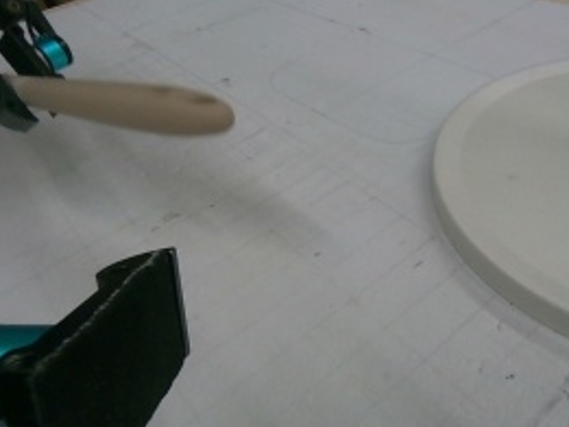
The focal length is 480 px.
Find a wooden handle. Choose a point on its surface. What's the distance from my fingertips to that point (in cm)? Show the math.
Where the fingertips would meet: at (392, 282), depth: about 11.2 cm
Wooden handle: at (173, 110), depth: about 19.3 cm
Forward = object depth - fingertip depth = 19.3 - 11.2 = 8.1 cm
Right of the fingertips: about -8.3 cm
Down from the fingertips: about -6.5 cm
Distance = sqrt(forward^2 + right^2 + down^2) = sqrt(8.1^2 + (-8.3)^2 + (-6.5)^2) = 13.3 cm
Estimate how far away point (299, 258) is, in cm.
20.7
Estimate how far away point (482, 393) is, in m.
0.154
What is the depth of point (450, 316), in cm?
17.7
